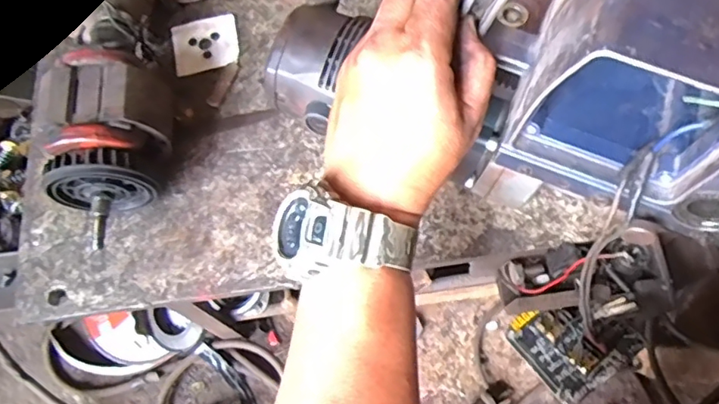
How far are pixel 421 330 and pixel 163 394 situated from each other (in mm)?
322

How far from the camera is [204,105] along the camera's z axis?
0.476 meters

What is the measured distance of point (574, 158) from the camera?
1.060 feet

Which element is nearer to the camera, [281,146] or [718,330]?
[281,146]

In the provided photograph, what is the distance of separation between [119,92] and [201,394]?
41.9 cm

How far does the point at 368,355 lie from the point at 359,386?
1.4 cm

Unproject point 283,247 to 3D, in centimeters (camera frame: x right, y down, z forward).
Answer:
(-4.0, 2.4, 29.4)

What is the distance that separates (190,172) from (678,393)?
60.7 centimetres

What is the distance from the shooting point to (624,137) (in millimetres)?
330

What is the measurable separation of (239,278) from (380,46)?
8.63 inches

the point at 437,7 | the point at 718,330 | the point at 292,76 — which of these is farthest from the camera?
the point at 718,330

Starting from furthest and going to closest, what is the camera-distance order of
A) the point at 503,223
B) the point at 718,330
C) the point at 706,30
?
the point at 718,330, the point at 503,223, the point at 706,30

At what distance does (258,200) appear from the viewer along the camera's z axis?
1.461 ft

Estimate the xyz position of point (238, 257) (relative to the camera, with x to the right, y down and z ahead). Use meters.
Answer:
(-0.093, 0.043, 0.427)

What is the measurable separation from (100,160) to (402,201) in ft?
0.728

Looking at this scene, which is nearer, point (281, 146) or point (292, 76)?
point (292, 76)

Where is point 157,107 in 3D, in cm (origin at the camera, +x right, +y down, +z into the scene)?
(-15.2, -7.1, 41.8)

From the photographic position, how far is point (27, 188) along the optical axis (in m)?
0.463

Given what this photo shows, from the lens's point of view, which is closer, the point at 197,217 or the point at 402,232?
the point at 402,232

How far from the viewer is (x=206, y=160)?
462 mm

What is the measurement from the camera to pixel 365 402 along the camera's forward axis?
10.01 inches

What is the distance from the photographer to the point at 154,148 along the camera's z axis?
0.423 meters

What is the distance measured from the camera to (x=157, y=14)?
19.99 inches
